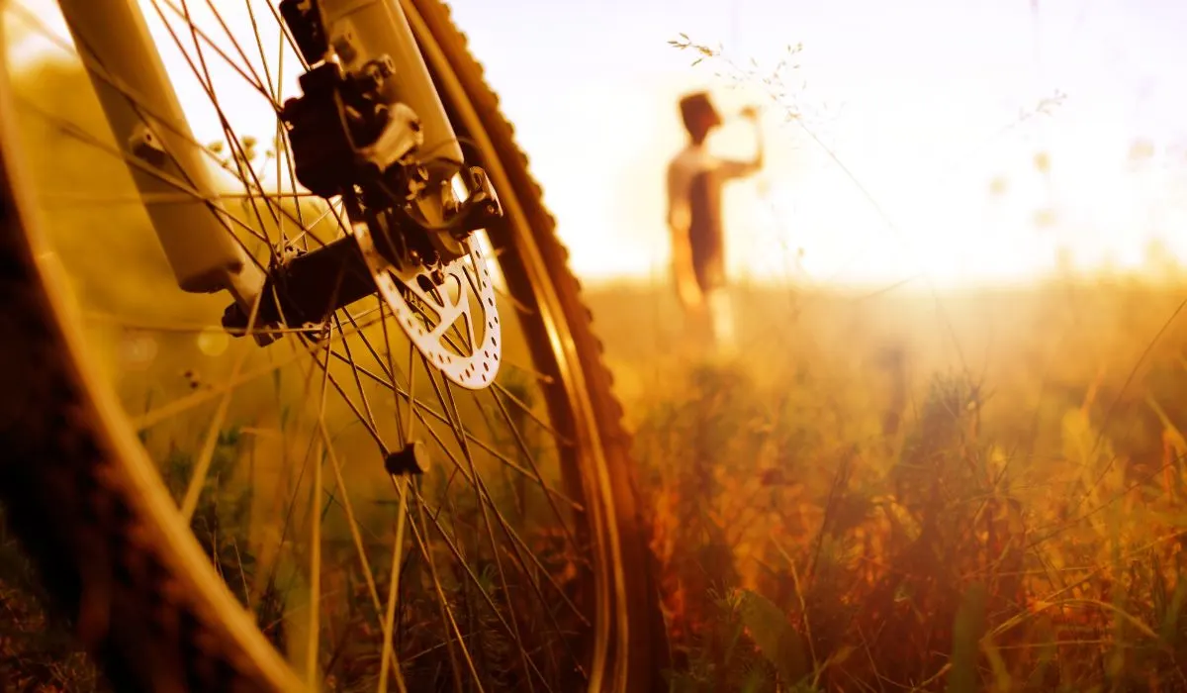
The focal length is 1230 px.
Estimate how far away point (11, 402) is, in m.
0.64
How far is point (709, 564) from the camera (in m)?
1.03
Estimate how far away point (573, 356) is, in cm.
103.6
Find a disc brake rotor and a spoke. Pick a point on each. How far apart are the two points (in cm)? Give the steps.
Disc brake rotor: pixel (443, 312), depth ≈ 86.2 cm
Spoke: pixel (468, 436), depth ≈ 90.6 cm
Difference in the image plane ≈ 9.1 cm
Depth difference = 90.6 − 86.2 = 4.4 cm
Total distance = √(difference in the image plane² + depth difference²) = √(9.1² + 4.4²) = 10.1 cm
